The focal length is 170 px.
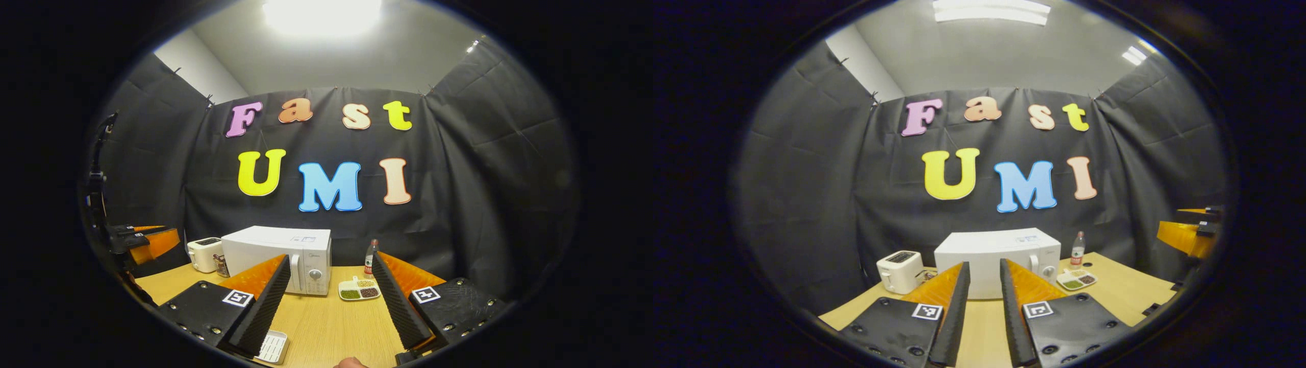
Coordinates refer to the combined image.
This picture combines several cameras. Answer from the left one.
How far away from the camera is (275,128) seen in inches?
37.75

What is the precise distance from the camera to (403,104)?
0.951 meters

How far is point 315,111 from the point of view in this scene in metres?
0.970

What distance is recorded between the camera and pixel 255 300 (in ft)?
0.220

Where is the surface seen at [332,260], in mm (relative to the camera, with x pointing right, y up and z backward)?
(25, -445, -802)

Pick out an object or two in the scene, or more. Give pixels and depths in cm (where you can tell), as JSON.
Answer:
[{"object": "wooden table", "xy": [326, 327]}, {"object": "divided food tray", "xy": [359, 290], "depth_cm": 49.4}]

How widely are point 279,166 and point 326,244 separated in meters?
0.596

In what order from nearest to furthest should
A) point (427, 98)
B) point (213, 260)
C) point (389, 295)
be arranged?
1. point (389, 295)
2. point (213, 260)
3. point (427, 98)

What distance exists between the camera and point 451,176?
762 mm

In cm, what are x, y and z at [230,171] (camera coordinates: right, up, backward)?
(-63.8, 12.0, -92.1)

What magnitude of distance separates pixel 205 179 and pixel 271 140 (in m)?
0.582

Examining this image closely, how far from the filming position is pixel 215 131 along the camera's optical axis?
98.5 cm

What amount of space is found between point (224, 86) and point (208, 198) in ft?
6.860

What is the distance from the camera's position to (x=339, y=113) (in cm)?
95.8

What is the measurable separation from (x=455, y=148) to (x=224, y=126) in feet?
5.206

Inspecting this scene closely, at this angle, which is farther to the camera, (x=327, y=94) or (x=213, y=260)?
(x=327, y=94)

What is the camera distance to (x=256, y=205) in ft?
2.885

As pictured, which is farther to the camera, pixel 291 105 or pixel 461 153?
pixel 291 105
